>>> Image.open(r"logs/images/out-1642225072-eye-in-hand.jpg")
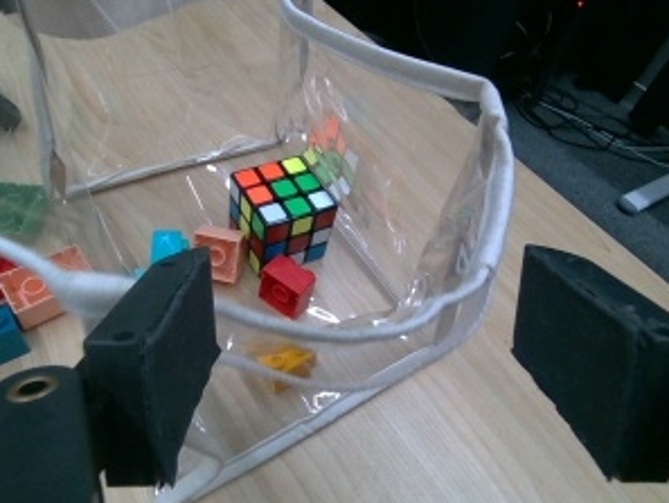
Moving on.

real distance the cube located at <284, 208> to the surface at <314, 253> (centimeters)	5
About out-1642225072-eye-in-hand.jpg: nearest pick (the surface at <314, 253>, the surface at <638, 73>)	surface at <314, 253>
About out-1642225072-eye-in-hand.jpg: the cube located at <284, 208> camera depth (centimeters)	32
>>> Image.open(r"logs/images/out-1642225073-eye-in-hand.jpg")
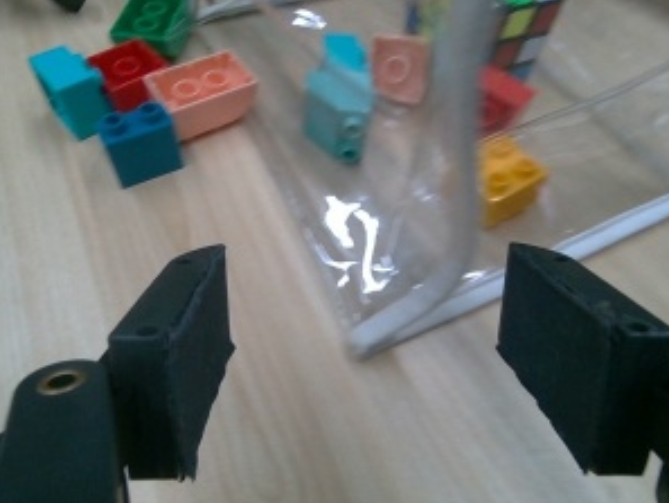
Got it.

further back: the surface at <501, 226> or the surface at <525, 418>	surface at <501, 226>
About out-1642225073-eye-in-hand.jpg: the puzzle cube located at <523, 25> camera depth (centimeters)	25
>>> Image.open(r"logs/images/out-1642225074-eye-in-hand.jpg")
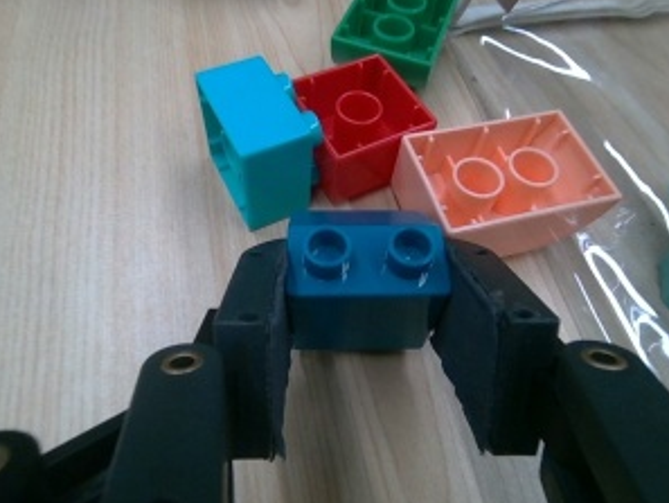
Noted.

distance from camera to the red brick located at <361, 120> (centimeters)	14
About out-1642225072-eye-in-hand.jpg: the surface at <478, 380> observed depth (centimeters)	33
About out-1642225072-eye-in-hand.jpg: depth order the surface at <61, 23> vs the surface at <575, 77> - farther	surface at <575, 77>
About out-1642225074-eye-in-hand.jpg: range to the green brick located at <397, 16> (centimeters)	15
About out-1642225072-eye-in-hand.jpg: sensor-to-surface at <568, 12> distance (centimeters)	174
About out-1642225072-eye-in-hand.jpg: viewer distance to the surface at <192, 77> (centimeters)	50
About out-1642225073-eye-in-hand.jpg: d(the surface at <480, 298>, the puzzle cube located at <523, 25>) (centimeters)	15
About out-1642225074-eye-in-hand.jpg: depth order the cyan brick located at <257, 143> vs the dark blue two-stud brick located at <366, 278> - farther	cyan brick
